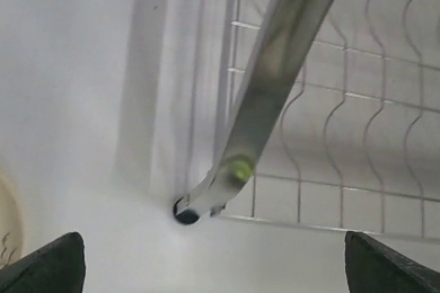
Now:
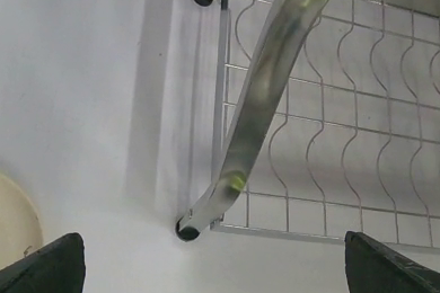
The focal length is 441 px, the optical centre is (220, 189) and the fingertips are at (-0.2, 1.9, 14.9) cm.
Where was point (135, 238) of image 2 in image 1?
[128, 222]
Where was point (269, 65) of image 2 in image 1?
[284, 35]
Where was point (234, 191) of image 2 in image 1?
[238, 180]
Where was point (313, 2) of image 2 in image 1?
out of view
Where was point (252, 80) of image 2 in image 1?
[264, 49]
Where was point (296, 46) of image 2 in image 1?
[320, 9]
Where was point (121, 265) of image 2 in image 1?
[112, 252]
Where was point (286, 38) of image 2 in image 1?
out of view
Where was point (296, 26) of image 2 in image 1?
out of view
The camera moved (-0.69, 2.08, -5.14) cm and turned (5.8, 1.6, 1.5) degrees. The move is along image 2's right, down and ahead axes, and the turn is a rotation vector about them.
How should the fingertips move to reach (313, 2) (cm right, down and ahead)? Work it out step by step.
Same point in image 1: out of view, so can't triangulate
Depth by eye ≈ 18.5 cm
Right of the camera = (x - centre x) · depth / focal length = (313 - 220) · 18.5 / 441 = 3.9 cm
Down from the camera = (y - centre y) · depth / focal length = (2 - 189) · 18.5 / 441 = -7.8 cm
Offset = (right, down, depth) - fingertips = (3.9, -7.8, 18.5) - (-0.2, 1.9, 14.9) = (4.1, -9.7, 3.6) cm
Between the fingers? no
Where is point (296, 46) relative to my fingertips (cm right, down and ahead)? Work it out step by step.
Same point in image 1: (320, 9)
Lens distortion: small, but the parallax is too slight for a reliable depth
Depth by eye ≈ 21.0 cm
Right of the camera = (x - centre x) · depth / focal length = (296 - 220) · 21.0 / 441 = 3.6 cm
Down from the camera = (y - centre y) · depth / focal length = (46 - 189) · 21.0 / 441 = -6.8 cm
Offset = (right, down, depth) - fingertips = (3.6, -6.8, 21.0) - (-0.2, 1.9, 14.9) = (3.8, -8.7, 6.1) cm
Between the fingers? no
